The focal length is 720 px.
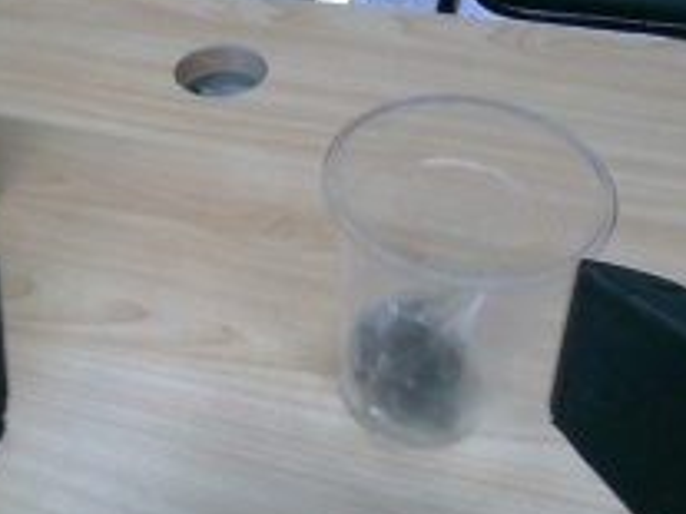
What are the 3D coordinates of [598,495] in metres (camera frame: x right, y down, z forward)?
(0.076, 0.073, 0.235)

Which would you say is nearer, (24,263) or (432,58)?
(24,263)

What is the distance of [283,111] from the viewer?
14.19 inches

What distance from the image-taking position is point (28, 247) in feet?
0.94

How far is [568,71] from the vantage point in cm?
39.4

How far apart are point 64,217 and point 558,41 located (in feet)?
0.91

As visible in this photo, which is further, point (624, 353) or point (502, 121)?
point (502, 121)

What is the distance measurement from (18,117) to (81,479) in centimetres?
20.7

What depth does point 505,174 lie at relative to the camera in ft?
0.71

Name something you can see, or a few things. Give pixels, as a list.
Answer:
- clear plastic cup (468, 270)

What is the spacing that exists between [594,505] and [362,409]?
74 mm

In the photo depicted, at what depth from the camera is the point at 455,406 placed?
21.9 cm

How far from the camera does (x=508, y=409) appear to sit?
0.830 ft

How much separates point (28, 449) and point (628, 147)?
28.6 cm

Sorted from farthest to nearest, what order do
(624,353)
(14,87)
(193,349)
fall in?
(14,87) → (193,349) → (624,353)

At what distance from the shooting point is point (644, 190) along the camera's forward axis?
0.33m

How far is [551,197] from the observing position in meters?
0.21

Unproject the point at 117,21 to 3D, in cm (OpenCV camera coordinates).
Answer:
(-13.3, -14.0, 41.3)
